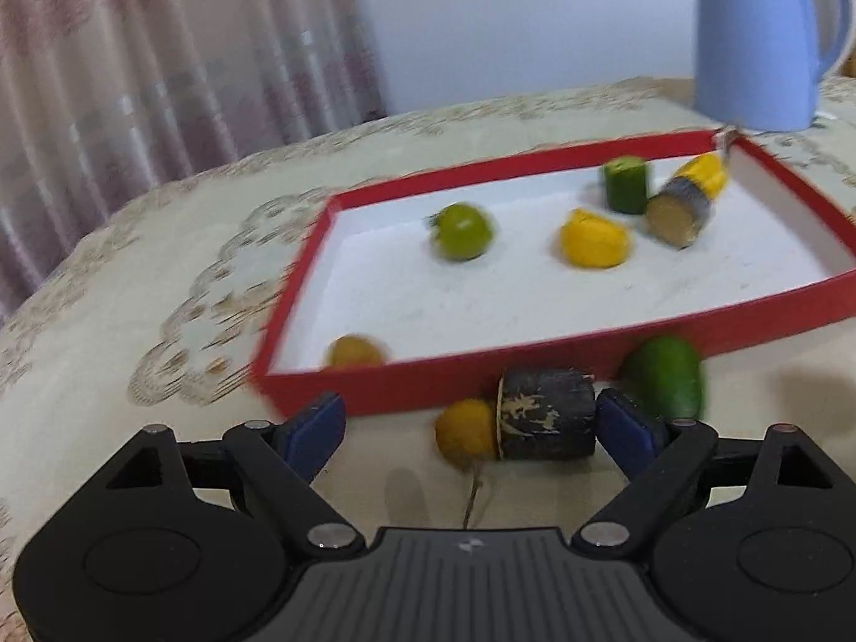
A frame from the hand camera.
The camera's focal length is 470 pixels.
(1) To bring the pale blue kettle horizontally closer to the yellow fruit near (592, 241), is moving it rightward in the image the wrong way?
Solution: yes
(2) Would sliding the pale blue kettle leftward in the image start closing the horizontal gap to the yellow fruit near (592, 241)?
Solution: yes
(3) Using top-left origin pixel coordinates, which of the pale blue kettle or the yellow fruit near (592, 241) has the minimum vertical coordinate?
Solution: the pale blue kettle
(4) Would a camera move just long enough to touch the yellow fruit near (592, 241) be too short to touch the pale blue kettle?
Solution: yes
